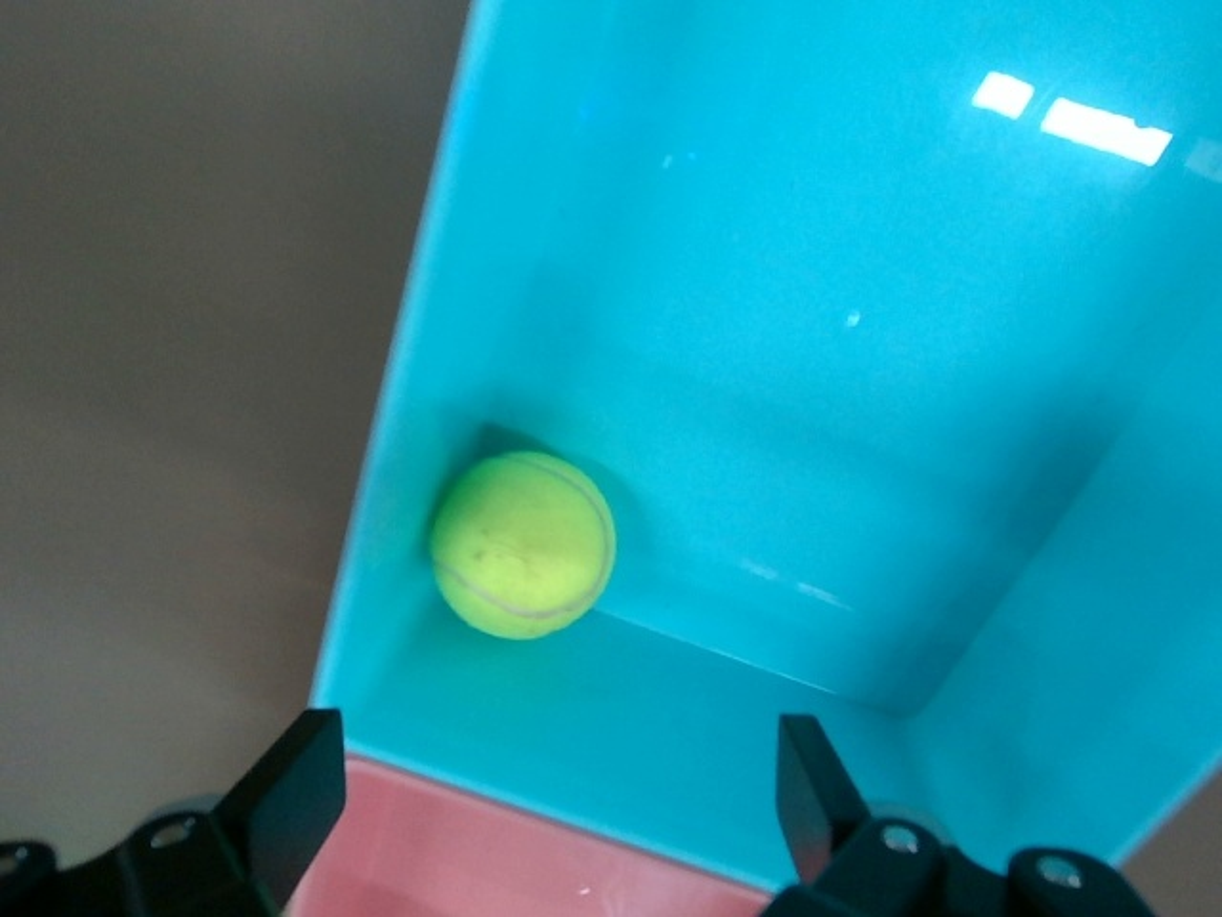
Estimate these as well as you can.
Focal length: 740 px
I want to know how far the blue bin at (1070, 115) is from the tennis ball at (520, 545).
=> Roughly 8.1 in
